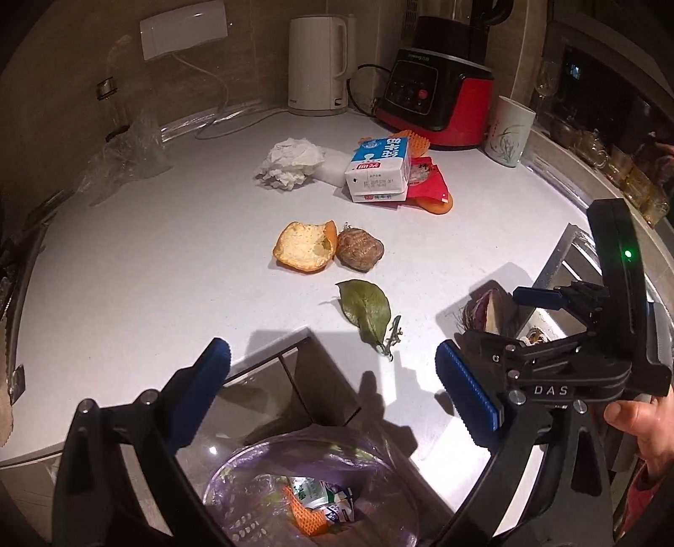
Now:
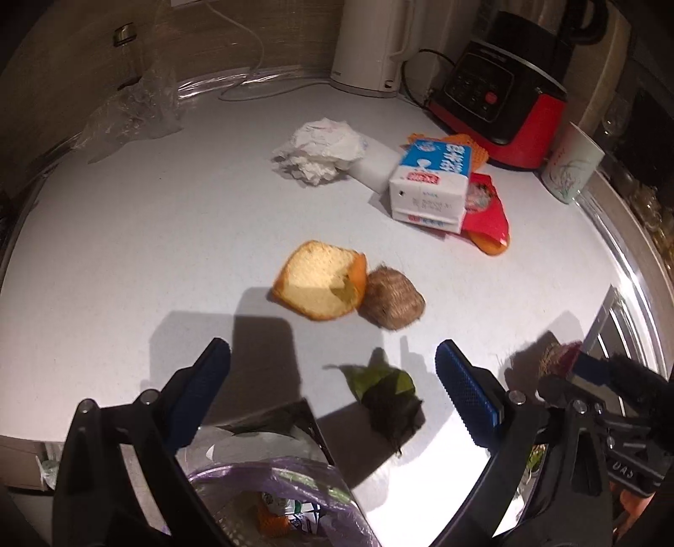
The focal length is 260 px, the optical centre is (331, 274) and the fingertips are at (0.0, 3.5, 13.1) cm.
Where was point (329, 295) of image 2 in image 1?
[314, 256]
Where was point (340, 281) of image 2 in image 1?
[320, 246]
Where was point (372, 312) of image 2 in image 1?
[346, 258]
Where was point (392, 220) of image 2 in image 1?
[353, 203]
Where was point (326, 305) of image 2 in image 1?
[313, 261]
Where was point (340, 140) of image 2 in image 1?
[303, 152]
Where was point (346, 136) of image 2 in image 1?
[308, 149]
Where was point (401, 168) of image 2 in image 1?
[352, 163]
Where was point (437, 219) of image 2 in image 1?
[385, 193]
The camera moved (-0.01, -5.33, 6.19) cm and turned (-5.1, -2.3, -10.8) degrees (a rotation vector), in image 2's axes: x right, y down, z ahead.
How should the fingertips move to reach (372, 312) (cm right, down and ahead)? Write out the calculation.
Match in image 1: (346, 258)
Lens distortion: small
Corrected for the turn = (346, 258) rotated by (5.1, 2.3, 10.8) degrees = (362, 239)
Parallax in y = 239 - 312 = -73 px
Pixels from centre = 239 - 274 = -35 px
Depth = (focal length × move down - pixels from centre × move ahead) / parallax = (260 × (-5.33) - (-35) × 6.19) / (-73) = (-1385.8 - (-216.65)) / (-73) = -1169.15 / (-73) = 16.0 cm
Right of the camera = (x - centre x) × depth / focal length = (372 - 331) × 16.0 / 260 = 2.5 cm
Down from the camera = (y - centre y) × depth / focal length = (312 - 274) × 16.0 / 260 = 2.3 cm
From the fingertips = (right, down, depth) - fingertips = (2.5, 2.3, 16.0) - (0.0, 3.5, 13.1) = (2.5, -1.2, 2.9) cm
If I closed now, would that point be between the fingertips? no
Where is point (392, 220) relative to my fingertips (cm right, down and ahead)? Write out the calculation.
Match in image 1: (353, 203)
Lens distortion: small
Corrected for the turn = (353, 203) rotated by (5.1, 2.3, 10.8) degrees = (380, 184)
Parallax in y = 184 - 220 = -36 px
Pixels from centre = 184 - 274 = -90 px
Depth = (focal length × move down - pixels from centre × move ahead) / parallax = (260 × (-5.33) - (-90) × 6.19) / (-36) = (-1385.8 - (-557.1)) / (-36) = -828.7 / (-36) = 23.0 cm
Right of the camera ≈ 5.6 cm
Down from the camera ≈ -4.9 cm
From the fingertips = (right, down, depth) - fingertips = (5.6, -4.9, 23.0) - (0.0, 3.5, 13.1) = (5.6, -8.4, 9.9) cm
If I closed now, would that point be between the fingertips? no
